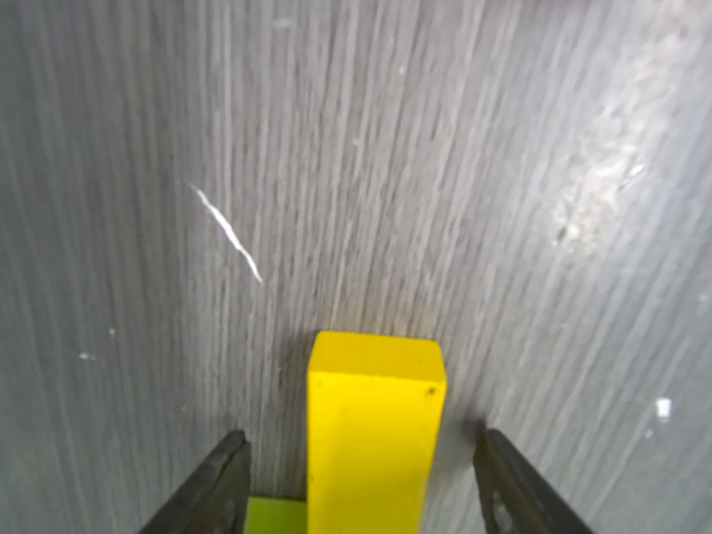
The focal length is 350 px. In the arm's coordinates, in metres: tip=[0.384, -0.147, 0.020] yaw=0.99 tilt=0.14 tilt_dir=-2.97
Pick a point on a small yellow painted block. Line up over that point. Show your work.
Small yellow painted block: at (374, 456)
Going straight down, the gripper lands at: (358, 452)
Error right in the image ≈ 0.004 m
Error up in the image ≈ 0.010 m
Image right, in the arm's axes = (cos(yaw), sin(yaw)) = (cos(0.99), sin(0.99)) = (0.549, 0.836)
Image up, in the arm's axes = (-sin(yaw), cos(yaw)) = (-0.836, 0.549)
Move = error right × image right + error up × image up = 0.004 × (0.549, 0.836) + 0.010 × (-0.836, 0.549) = (-0.006, 0.009) m
New position = tip + move = (0.384, -0.147) + (-0.006, 0.009) = (0.378, -0.138) m
Length of the move = √((-0.006)² + 0.009²) = 0.011 m
Lined up before moving (within 0.02 m)? 0.011 < 0.02, so yes
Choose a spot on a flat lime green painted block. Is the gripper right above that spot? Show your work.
Flat lime green painted block: at (276, 533)
Going straight down, the gripper lands at: (358, 452)
Error right in the image ≈ -0.024 m
Error up in the image ≈ -0.027 m
Image right, in the arm's axes = (cos(yaw), sin(yaw)) = (cos(0.99), sin(0.99)) = (0.549, 0.836)
Image up, in the arm's axes = (-sin(yaw), cos(yaw)) = (-0.836, 0.549)
Move = error right × image right + error up × image up = -0.024 × (0.549, 0.836) + (-0.027) × (-0.836, 0.549) = (0.009, -0.035) m
New position = tip + move = (0.384, -0.147) + (0.009, -0.035) = (0.393, -0.182) m
Length of the move = √(0.009² + (-0.035)²) = 0.036 m
Lined up (within 0.02 m)? 0.036 ≥ 0.02, so no
